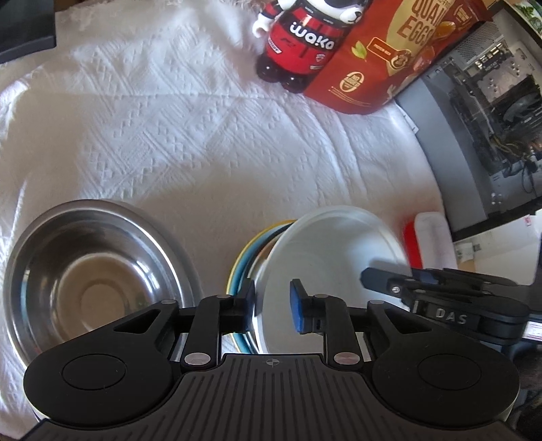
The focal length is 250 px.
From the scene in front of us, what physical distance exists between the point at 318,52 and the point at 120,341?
0.373 metres

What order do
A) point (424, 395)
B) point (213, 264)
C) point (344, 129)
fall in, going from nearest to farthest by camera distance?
1. point (424, 395)
2. point (213, 264)
3. point (344, 129)

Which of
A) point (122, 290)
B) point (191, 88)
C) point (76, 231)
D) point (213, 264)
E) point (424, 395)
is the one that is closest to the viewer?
point (424, 395)

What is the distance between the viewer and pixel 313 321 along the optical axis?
0.343ft

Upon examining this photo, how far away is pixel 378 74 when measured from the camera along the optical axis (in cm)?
31.7

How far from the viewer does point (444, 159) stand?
411 millimetres

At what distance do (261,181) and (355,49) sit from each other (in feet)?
0.800

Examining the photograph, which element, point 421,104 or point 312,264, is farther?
point 421,104

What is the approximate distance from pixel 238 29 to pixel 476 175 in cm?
48.1

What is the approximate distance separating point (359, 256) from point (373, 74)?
29.6 cm

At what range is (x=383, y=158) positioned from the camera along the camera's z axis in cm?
43.1

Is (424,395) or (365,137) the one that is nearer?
(424,395)

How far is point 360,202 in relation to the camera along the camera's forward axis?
369mm

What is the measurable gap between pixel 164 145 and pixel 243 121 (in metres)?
0.111

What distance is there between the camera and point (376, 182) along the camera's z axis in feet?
1.315

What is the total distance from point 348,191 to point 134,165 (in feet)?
0.941

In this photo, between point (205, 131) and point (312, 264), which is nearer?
point (312, 264)

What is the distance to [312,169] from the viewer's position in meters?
0.349

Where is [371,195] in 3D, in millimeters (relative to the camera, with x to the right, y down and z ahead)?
(158, -47, 385)

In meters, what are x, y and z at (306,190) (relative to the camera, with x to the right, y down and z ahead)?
(0.044, -0.045, 0.332)

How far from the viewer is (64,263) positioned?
175mm

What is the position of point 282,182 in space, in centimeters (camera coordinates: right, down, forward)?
(1.3, -5.4, 32.1)

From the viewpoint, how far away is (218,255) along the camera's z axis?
0.260 meters
